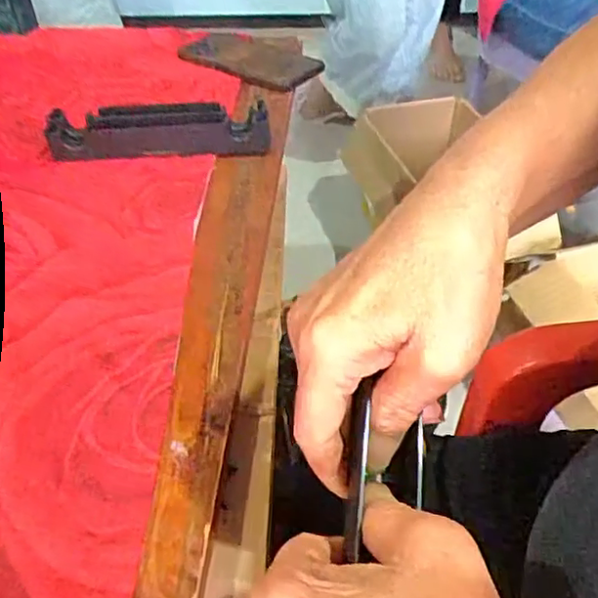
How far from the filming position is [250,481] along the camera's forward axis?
13.58 inches

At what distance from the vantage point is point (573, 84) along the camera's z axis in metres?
0.274

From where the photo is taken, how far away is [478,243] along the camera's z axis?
234 mm

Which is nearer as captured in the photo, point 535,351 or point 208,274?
point 535,351

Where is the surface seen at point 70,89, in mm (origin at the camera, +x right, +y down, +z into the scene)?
(-238, -219, 651)

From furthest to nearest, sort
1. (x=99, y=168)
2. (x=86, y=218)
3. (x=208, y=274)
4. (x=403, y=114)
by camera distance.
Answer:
(x=403, y=114) → (x=99, y=168) → (x=86, y=218) → (x=208, y=274)

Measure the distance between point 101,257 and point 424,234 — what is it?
0.296 meters

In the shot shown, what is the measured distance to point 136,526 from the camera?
1.004ft

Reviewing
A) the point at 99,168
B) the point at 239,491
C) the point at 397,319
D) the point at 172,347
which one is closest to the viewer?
the point at 397,319

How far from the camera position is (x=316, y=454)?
10.09 inches

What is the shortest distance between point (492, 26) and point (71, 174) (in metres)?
0.912

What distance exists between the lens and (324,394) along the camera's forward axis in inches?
9.42

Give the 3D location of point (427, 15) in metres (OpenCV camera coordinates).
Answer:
(0.281, -0.620, 1.363)

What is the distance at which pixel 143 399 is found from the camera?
1.190ft

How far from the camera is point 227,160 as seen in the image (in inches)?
21.35

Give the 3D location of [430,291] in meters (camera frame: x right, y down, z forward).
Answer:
(0.049, -0.003, 0.230)

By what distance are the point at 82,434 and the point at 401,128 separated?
38.99 inches

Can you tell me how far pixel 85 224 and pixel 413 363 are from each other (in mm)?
335

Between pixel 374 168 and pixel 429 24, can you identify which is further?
pixel 429 24

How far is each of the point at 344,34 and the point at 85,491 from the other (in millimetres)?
1015

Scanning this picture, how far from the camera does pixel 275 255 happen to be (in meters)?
0.478

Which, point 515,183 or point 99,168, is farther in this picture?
point 99,168

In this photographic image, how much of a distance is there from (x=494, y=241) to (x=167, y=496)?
0.204 m
